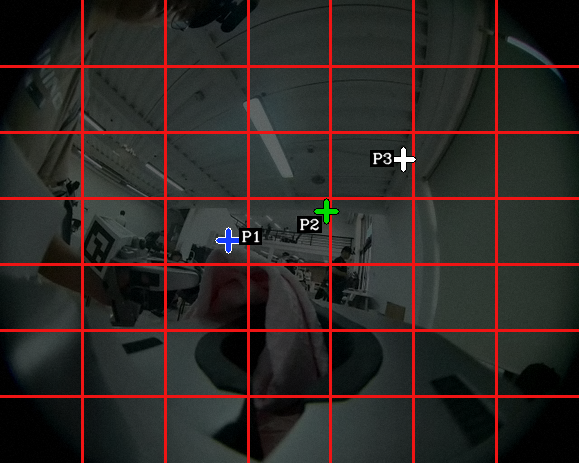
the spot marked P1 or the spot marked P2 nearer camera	The spot marked P2
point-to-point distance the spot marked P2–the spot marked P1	4.14 m
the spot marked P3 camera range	1.40 m
